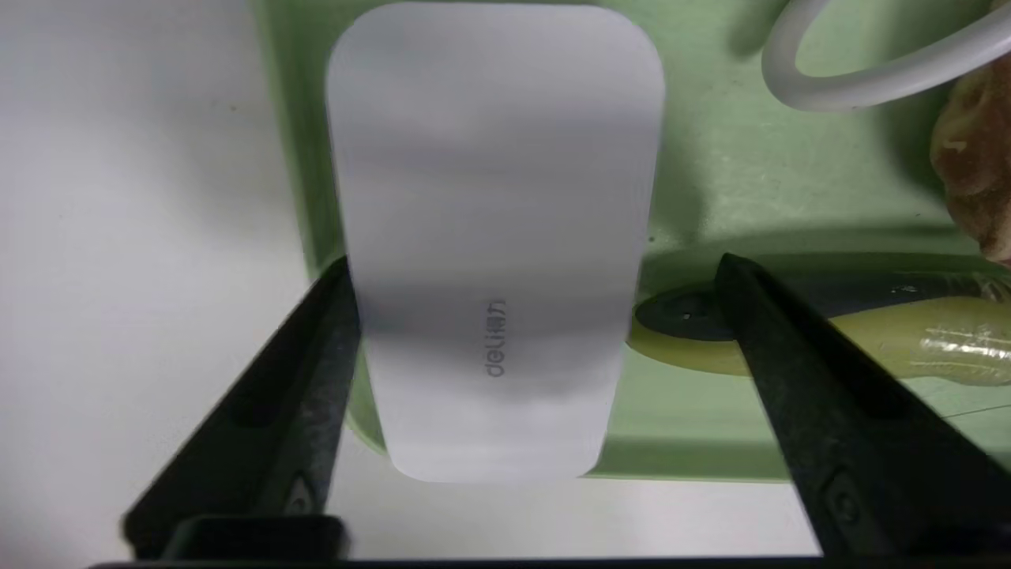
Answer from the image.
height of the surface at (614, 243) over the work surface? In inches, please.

1.2 in.

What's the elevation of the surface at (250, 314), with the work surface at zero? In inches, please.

0.0 in.

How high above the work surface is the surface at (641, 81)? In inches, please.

1.1 in.

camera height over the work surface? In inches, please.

4.8 in.

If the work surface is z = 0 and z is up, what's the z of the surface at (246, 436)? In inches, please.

2.9 in.

